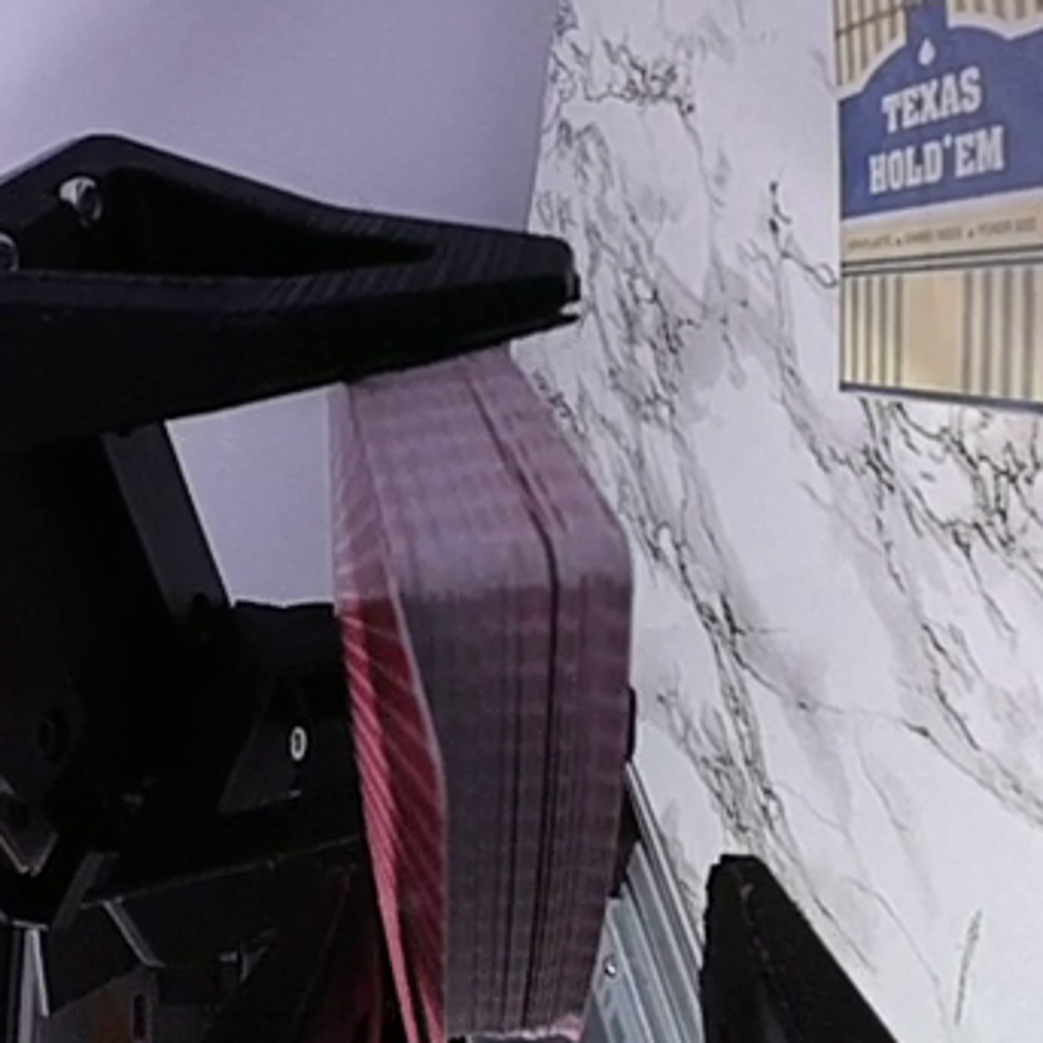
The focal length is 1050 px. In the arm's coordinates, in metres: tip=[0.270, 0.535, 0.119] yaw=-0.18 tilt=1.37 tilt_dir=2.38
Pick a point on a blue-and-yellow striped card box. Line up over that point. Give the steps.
Blue-and-yellow striped card box: at (986, 22)
Where the gripper would land: (544, 912)
Error right in the image ≈ -0.026 m (as if seen from straight overhead; perspective puts the point's pixel right of the landing spot)
Error up in the image ≈ 0.114 m
Image right, in the arm's axes = (cos(yaw), sin(yaw)) = (cos(-0.18), sin(-0.18)) = (0.984, -0.179)
Image up, in the arm's axes = (-sin(yaw), cos(yaw)) = (0.179, 0.984)
Move = error right · image right + error up · image up = -0.026 · (0.984, -0.179) + 0.114 · (0.179, 0.984) = (-0.005, 0.117) m
New position = tip + move = (0.270, 0.535) + (-0.005, 0.117) = (0.265, 0.652) m
Length of the move = √((-0.005)² + 0.117²) = 0.117 m
Lined up already (within 0.02 m)? 0.117 ≥ 0.02, so no
